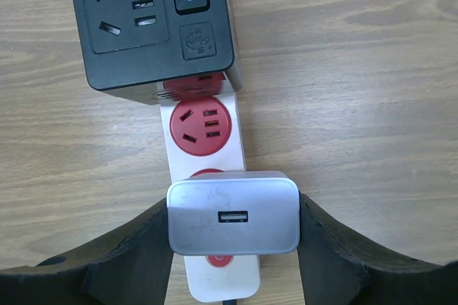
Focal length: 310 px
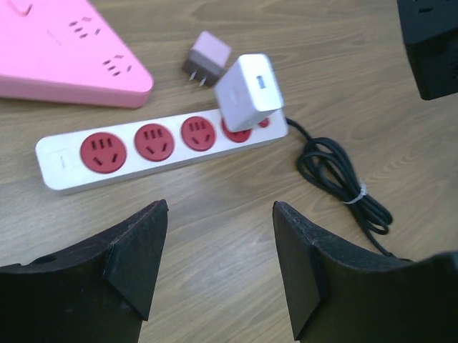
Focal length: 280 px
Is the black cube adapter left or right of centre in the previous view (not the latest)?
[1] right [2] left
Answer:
[2] left
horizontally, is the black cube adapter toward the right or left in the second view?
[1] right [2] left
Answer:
[1] right
